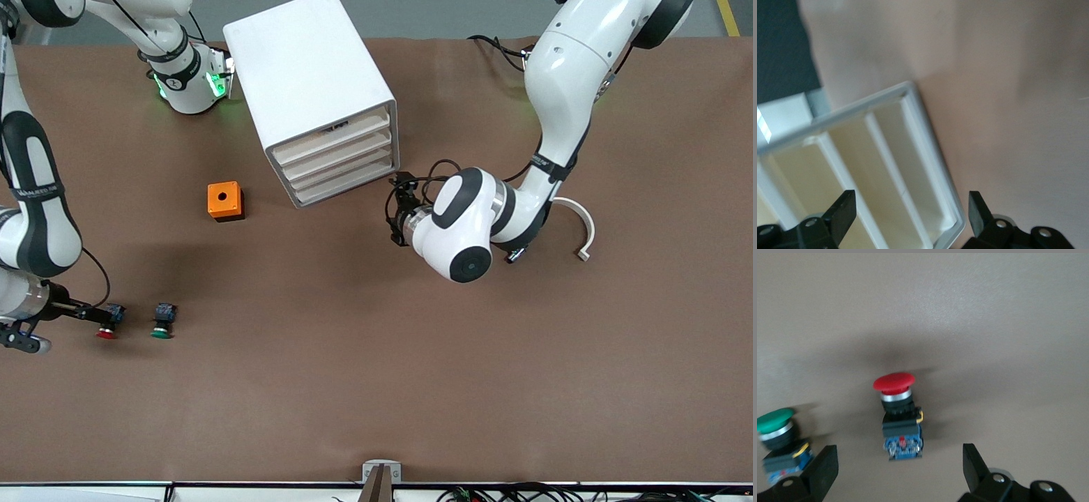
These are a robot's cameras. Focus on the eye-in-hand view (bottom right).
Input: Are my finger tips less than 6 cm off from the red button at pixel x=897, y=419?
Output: Yes.
